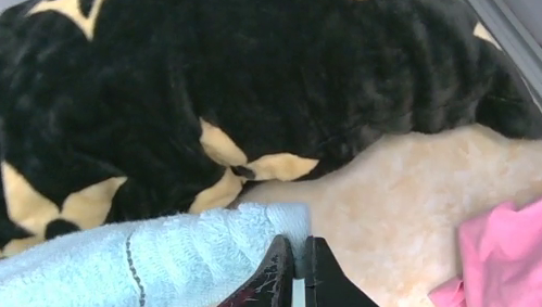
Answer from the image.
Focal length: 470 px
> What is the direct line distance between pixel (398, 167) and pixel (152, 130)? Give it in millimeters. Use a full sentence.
Between pixel (398, 167) and pixel (152, 130), the distance is 256 millimeters.
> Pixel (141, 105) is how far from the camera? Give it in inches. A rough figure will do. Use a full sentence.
Pixel (141, 105) is at a depth of 17 inches.
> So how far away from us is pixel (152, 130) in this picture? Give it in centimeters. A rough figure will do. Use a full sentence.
Pixel (152, 130) lies at roughly 44 centimeters from the camera.
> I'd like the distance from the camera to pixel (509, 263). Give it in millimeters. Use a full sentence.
Along the camera's viewing axis, pixel (509, 263) is 377 millimeters out.
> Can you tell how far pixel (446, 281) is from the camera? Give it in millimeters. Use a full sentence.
Pixel (446, 281) is at a depth of 433 millimeters.
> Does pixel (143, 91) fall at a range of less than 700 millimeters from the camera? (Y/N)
Y
